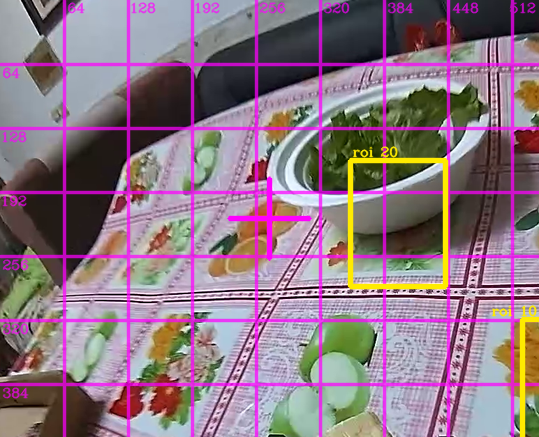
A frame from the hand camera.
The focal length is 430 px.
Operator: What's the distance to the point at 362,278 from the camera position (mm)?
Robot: 245
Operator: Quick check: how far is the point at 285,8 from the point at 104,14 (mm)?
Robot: 963
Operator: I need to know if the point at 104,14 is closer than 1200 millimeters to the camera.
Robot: No
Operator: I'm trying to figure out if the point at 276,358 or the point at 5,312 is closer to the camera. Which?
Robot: point at 276,358
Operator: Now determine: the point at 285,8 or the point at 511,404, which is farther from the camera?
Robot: point at 285,8
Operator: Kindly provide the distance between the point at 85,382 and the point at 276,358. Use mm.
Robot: 191
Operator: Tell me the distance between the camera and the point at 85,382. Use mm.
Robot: 319
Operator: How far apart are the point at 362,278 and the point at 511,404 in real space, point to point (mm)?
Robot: 119
